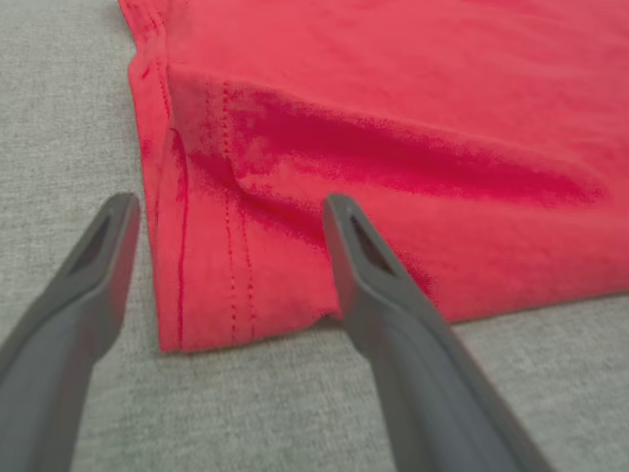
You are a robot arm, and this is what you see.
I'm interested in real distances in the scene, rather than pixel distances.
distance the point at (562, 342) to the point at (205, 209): 106 mm
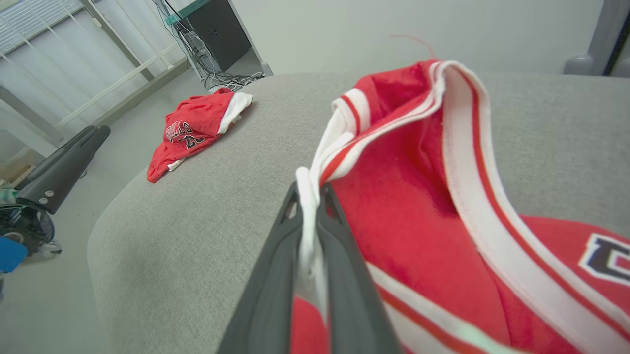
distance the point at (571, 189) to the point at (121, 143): 2457 mm
